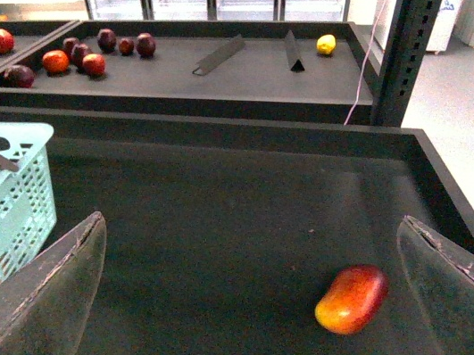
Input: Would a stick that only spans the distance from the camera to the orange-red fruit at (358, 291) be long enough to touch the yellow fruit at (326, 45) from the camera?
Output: no
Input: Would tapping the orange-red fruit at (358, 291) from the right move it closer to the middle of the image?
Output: yes
